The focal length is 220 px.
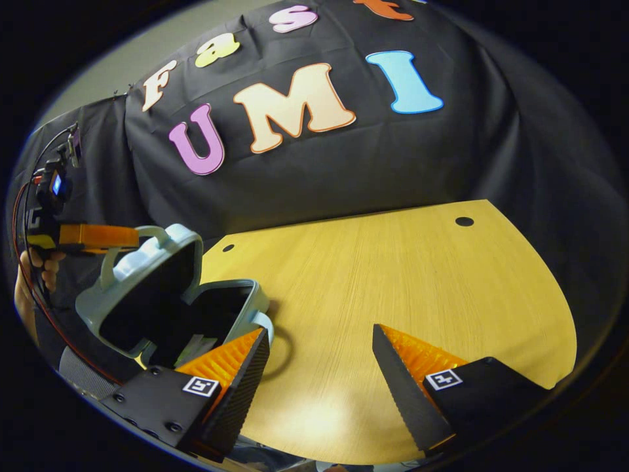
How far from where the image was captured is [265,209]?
2.613ft

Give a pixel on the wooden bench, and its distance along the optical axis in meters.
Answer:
[395, 295], 0.377 meters

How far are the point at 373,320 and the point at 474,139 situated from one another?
2.424 ft

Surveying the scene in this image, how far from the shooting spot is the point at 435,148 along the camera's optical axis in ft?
1.810

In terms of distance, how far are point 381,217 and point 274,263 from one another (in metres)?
0.383

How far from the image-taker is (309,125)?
604mm

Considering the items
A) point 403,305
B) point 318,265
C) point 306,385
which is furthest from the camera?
point 318,265

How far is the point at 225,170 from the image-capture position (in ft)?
2.400

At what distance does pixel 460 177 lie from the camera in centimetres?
58.0

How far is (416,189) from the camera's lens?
641mm

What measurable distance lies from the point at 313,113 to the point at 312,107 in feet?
0.093

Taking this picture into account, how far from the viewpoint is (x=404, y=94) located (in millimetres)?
480

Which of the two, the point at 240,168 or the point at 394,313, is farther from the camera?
the point at 240,168

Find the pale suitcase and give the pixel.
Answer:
(160, 295)

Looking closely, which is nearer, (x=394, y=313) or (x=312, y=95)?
(x=394, y=313)

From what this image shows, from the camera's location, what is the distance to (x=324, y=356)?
29.9cm

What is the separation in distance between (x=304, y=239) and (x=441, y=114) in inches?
26.85

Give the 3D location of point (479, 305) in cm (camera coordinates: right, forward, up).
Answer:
(30.4, 27.6, -14.3)

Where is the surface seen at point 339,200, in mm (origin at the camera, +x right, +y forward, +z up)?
(88, 724, 140)
